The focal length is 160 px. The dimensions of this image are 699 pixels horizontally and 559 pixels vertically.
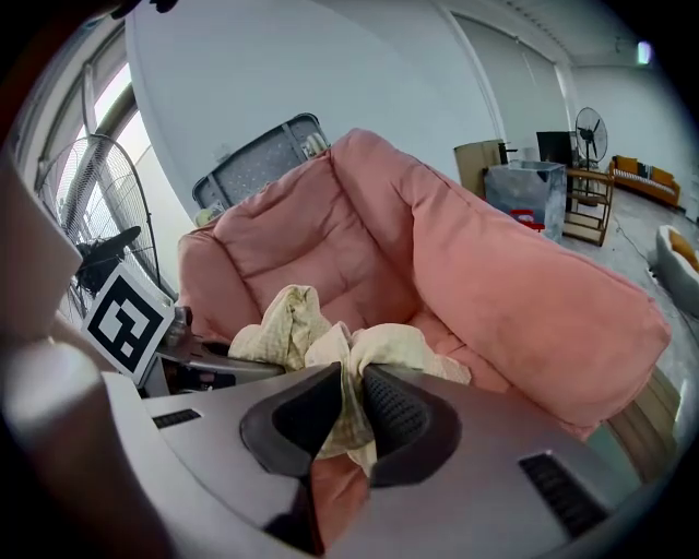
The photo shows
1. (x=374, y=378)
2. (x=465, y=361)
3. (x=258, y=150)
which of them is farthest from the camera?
(x=258, y=150)

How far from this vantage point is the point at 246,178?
1.976ft

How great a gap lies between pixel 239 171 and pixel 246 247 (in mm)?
520

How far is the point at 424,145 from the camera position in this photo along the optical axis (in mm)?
846

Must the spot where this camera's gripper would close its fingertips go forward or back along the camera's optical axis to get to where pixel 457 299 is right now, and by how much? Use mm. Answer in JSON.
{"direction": "forward", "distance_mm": 118}

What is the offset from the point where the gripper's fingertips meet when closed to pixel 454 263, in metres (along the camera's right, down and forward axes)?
(0.161, -0.078, 0.119)

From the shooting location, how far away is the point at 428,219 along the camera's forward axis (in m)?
0.267

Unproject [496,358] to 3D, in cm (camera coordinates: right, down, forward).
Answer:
(18.4, 10.0, 16.0)

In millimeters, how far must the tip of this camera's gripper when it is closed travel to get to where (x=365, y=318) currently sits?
276

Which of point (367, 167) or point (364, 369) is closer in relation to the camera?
point (364, 369)

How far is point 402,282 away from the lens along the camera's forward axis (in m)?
0.368

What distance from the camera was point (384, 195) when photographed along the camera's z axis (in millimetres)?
323

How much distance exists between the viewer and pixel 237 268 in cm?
38.5

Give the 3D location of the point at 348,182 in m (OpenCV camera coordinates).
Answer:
(-0.010, -0.247, 0.381)

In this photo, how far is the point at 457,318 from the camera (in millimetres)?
227

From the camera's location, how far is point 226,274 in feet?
1.191

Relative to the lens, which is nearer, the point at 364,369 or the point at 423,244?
the point at 364,369

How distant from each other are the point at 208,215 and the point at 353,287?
669 millimetres

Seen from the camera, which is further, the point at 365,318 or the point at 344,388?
the point at 365,318

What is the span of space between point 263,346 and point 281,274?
0.280 meters

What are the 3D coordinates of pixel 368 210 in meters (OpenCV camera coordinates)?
(0.037, -0.164, 0.365)

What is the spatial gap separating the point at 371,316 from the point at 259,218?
14.43 inches

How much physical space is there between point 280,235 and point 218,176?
0.606 meters

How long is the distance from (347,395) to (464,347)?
22.0cm

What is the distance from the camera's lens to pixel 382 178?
1.043ft

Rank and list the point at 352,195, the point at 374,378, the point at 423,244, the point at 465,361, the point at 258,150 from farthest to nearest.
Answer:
the point at 258,150, the point at 352,195, the point at 423,244, the point at 465,361, the point at 374,378

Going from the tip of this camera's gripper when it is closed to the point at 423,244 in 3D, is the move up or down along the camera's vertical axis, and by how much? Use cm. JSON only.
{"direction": "up", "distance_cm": 12.0}
